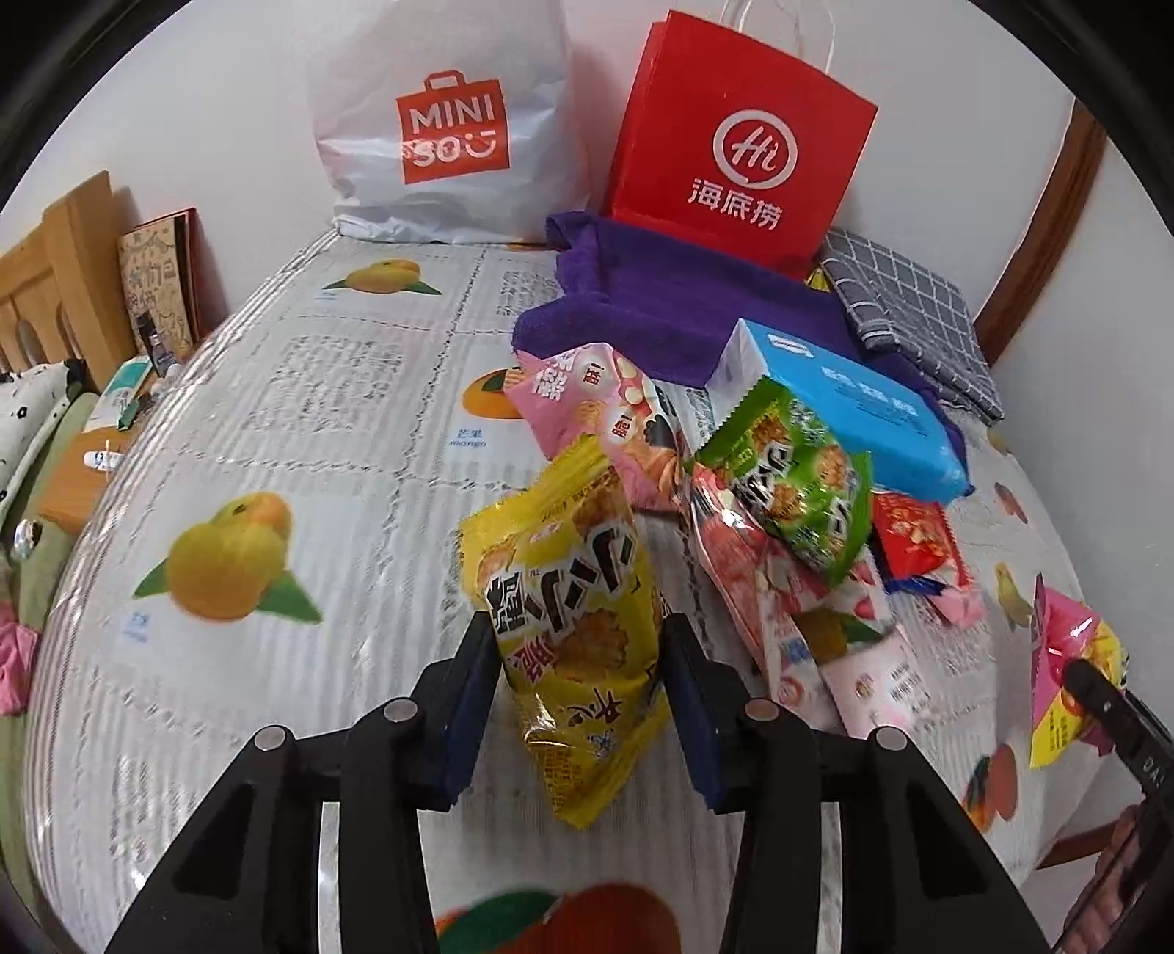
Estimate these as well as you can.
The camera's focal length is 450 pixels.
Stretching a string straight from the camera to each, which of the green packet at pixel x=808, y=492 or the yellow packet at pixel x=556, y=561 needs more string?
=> the green packet
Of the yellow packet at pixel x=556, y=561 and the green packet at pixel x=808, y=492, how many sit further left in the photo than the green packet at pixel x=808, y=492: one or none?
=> one
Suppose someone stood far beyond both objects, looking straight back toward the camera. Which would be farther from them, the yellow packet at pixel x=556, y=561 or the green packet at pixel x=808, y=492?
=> the yellow packet
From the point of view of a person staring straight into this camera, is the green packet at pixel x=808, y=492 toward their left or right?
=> left
